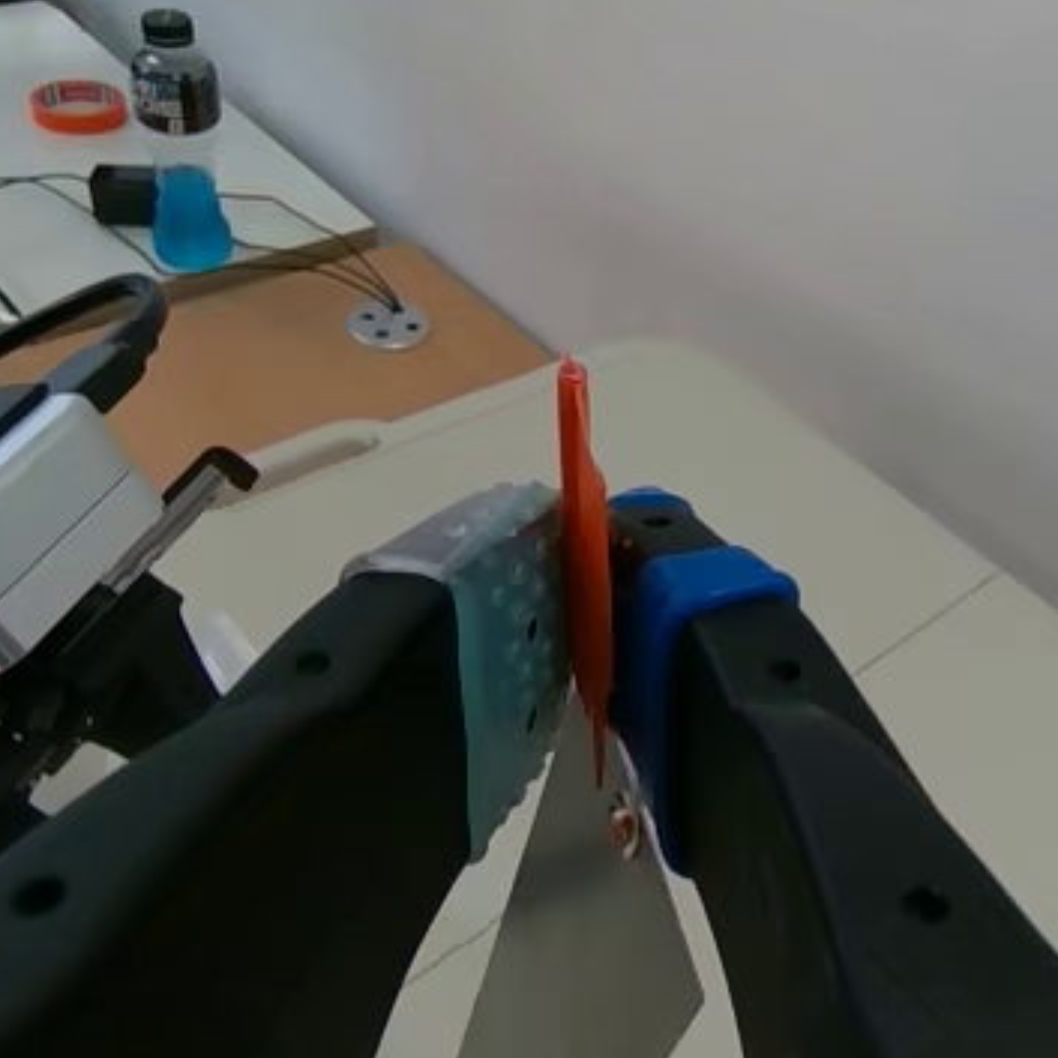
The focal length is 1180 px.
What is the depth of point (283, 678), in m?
0.087
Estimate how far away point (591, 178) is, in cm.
93.8
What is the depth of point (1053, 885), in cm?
49.4
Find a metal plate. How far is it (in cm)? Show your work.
Position in the image: (385, 331)
Endpoints: (350, 319), (430, 331)
Size in the image = √((430 - 350)² + (331 - 319)²) = 81 px
Actual size ≈ 7.5 cm
Distance = focal length · actual size / size in the image = 1180 · 7.5 / 81 = 109.3 cm
